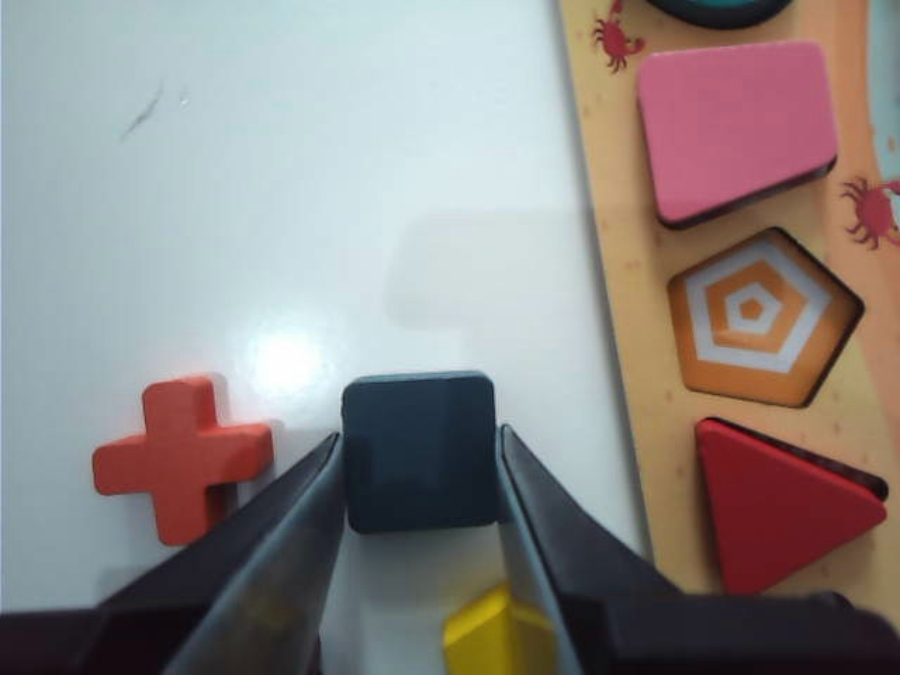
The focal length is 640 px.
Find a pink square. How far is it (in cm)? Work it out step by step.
Position in the image: (734, 130)
Edges: (725, 46), (752, 196)
Size in the image = √((752 - 725)² + (196 - 46)²) = 152 px
Physical size ≈ 2.9 cm
Depth = focal length × physical size / size in the image = 640 × 2.9 / 152 = 12.2 cm
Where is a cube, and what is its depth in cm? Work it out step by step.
Position in the image: (419, 450)
Edges: (416, 375), (424, 531)
Size in the image = √((424 - 416)² + (531 - 375)²) = 156 px
Physical size ≈ 3.3 cm
Depth = focal length × physical size / size in the image = 640 × 3.3 / 156 = 13.5 cm
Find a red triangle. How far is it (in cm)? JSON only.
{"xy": [774, 508], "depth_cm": 12.7}
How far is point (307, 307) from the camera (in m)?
0.15
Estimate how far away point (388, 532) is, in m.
0.14
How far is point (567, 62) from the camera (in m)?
0.14
